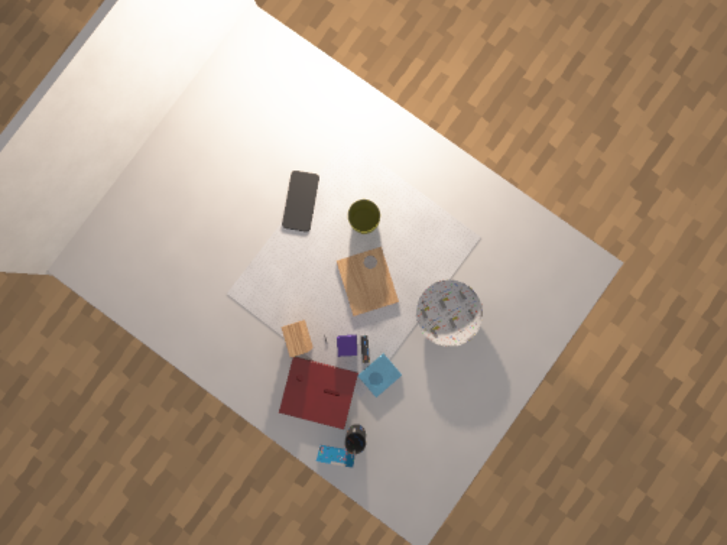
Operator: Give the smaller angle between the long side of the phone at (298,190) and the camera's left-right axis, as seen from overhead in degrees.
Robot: 80°
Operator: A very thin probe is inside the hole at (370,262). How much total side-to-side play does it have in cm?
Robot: 3.3cm
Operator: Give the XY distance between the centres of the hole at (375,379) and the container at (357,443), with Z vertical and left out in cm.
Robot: 13.8cm
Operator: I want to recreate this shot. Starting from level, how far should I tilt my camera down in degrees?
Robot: 87°
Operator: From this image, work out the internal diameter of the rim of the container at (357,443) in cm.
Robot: 4.6cm
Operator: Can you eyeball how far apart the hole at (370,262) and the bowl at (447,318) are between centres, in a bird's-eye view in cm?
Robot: 21.8cm
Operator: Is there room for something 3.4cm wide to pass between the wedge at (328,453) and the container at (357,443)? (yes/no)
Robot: No
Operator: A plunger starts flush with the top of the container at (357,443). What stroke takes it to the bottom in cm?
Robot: 6.7cm
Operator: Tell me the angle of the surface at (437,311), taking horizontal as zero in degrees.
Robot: 2°
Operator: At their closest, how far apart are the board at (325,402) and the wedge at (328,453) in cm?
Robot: 4.9cm
